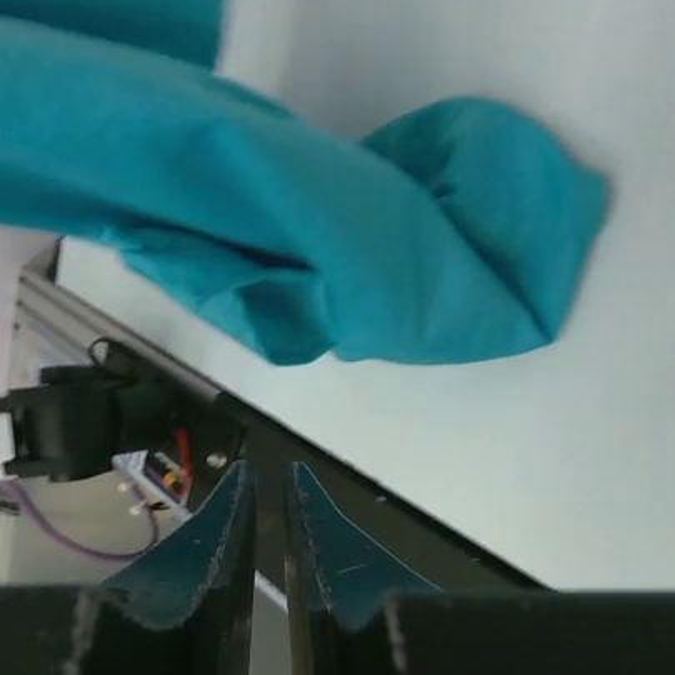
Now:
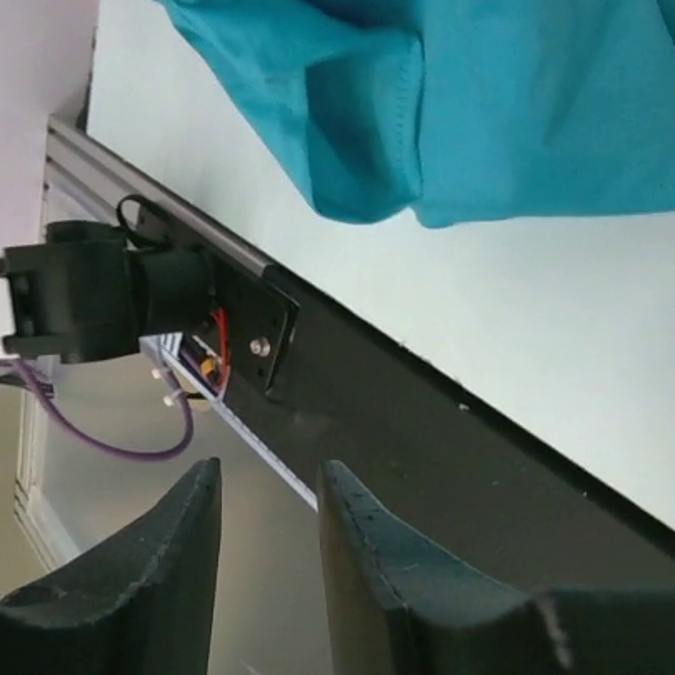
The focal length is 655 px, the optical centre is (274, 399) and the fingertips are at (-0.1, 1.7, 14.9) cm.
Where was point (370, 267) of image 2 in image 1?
[304, 392]
